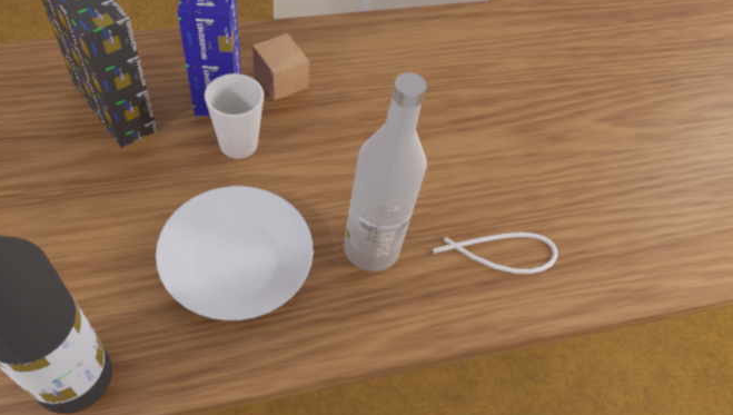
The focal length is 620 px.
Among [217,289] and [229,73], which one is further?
[229,73]

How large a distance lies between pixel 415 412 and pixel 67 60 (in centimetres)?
107.3

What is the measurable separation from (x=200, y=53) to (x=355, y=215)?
12.44 inches

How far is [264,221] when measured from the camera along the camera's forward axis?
2.751 feet

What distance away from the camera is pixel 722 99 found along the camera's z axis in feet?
3.58

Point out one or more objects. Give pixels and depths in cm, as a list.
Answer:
- bottle (20,315): 49.3 cm
- cup (236,101): 88.8 cm

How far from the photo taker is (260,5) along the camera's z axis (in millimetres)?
2260

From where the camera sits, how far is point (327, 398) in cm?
148.1

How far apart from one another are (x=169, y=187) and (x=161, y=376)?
272 millimetres

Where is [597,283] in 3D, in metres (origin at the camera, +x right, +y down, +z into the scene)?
(0.311, 0.102, 0.853)

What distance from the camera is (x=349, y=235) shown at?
79.0 cm

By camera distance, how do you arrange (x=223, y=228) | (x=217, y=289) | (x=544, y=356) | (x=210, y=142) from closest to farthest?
(x=217, y=289) → (x=223, y=228) → (x=210, y=142) → (x=544, y=356)

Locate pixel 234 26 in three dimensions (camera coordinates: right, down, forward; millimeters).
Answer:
(-179, -245, 846)

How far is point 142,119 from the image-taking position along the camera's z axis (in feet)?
2.88

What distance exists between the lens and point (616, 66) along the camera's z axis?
1.11m

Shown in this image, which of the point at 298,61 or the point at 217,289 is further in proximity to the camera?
the point at 298,61

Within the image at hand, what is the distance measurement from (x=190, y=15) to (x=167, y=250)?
300mm

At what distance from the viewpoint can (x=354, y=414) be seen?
1.47 m
